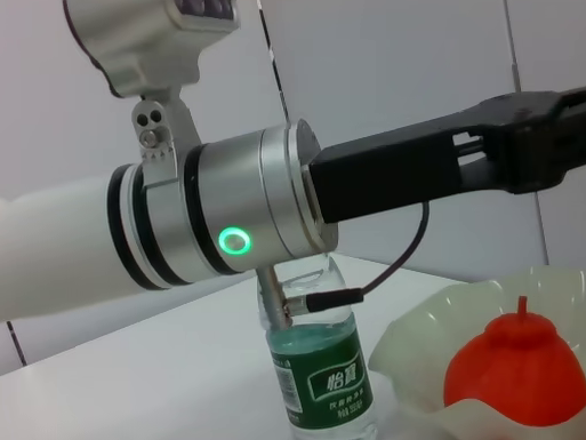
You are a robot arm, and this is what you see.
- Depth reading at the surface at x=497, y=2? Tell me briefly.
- The camera is 22.6 in from the surface at x=497, y=2.
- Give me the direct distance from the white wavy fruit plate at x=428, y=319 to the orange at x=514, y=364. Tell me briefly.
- approx 4.4 in
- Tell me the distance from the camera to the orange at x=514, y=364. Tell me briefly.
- 15.9 in or so.
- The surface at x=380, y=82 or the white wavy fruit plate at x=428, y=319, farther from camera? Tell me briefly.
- The surface at x=380, y=82 is the more distant one.
